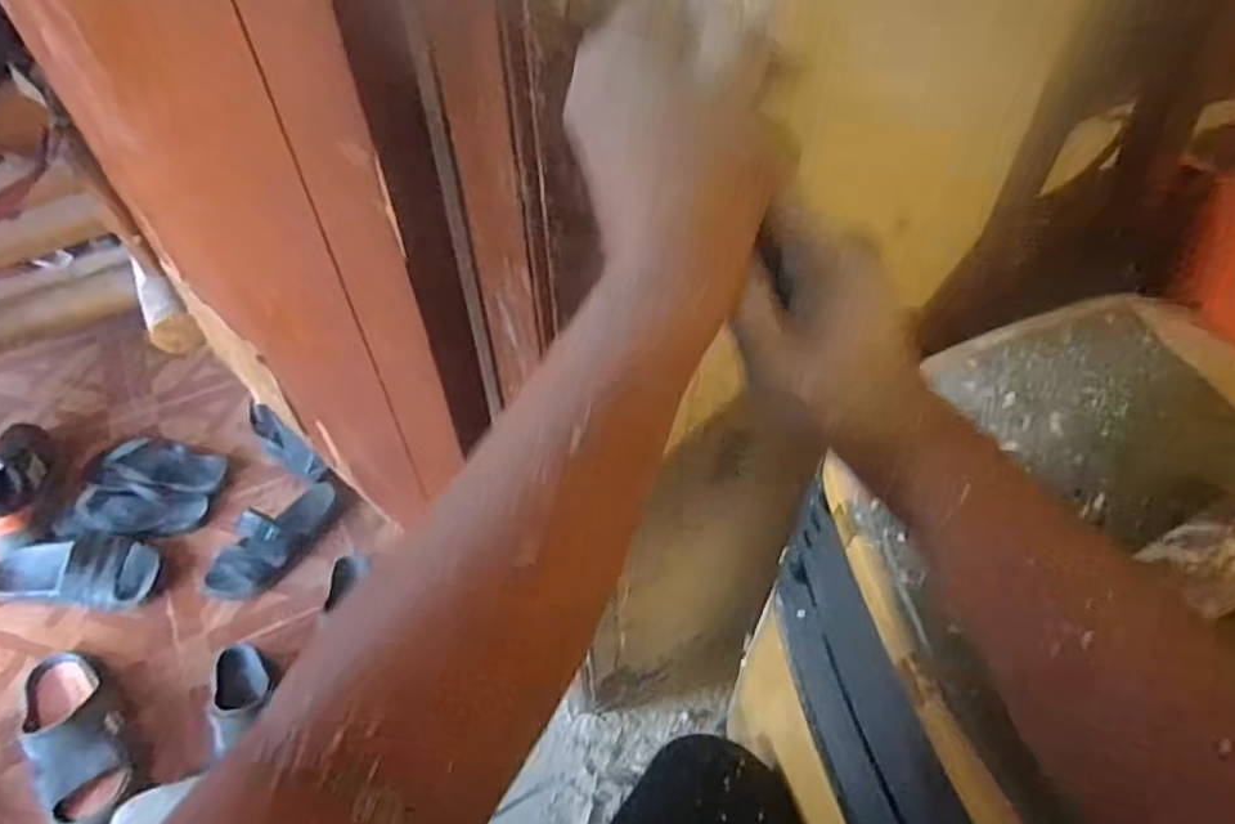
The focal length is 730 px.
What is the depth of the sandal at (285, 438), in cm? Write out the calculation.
Opposite edges: (249, 405), (332, 477)
Actual size ≈ 21.3 cm
Apparent size = √((332 − 249)² + (477 − 405)²) = 110 px
Distance from the camera = focal length × actual size ÷ apparent size = 730 × 21.3 ÷ 110 = 141.4 cm
